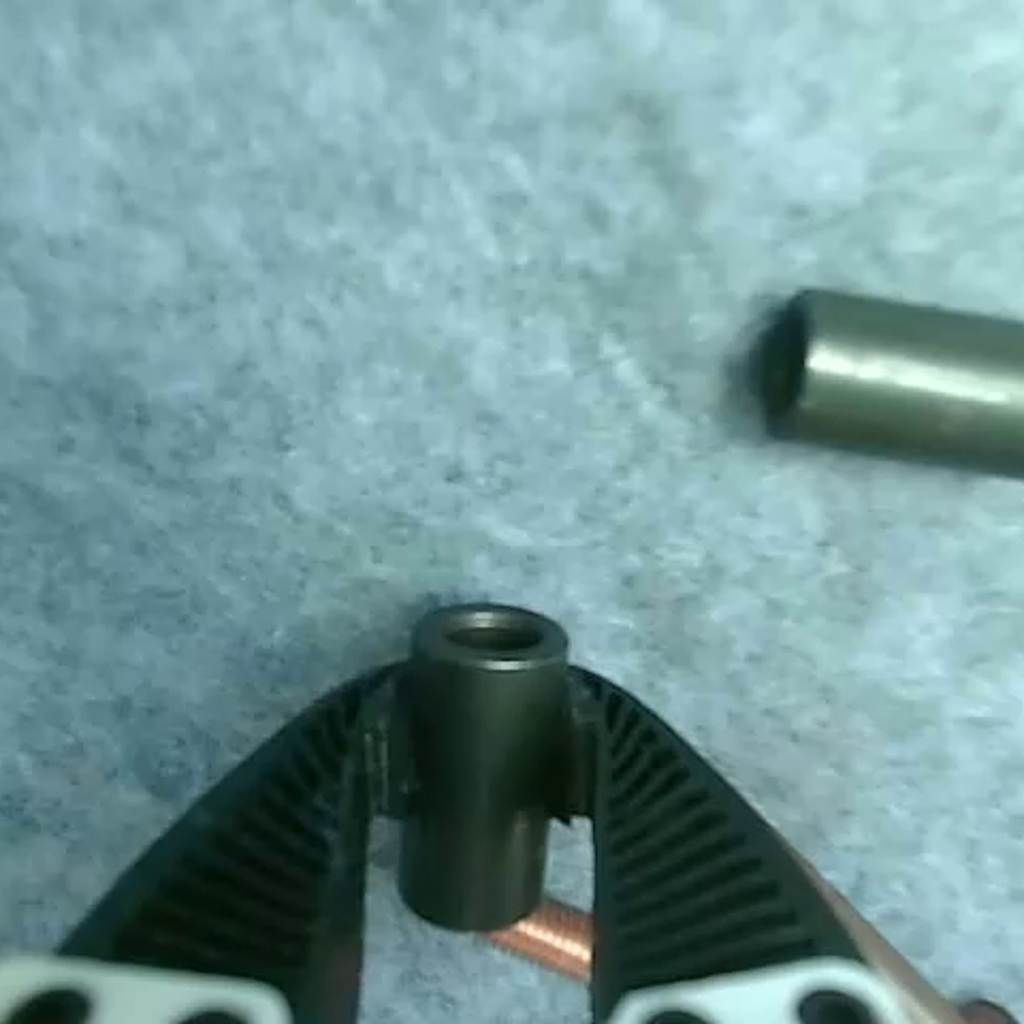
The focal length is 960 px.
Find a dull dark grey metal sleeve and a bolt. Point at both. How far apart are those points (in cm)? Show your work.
Dull dark grey metal sleeve: pixel (478, 769), depth ≈ 10.7 cm
Bolt: pixel (545, 935), depth ≈ 14.0 cm
Gap across the image ≈ 3.4 cm
Depth gap = 14.0 - 10.7 = 3.3 cm
Straight-line distance = √(gap across the image² + depth gap²) = √(3.4² + 3.3²) = 4.7 cm
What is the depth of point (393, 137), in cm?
10.8
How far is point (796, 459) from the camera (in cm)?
12.0
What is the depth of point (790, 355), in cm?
11.0
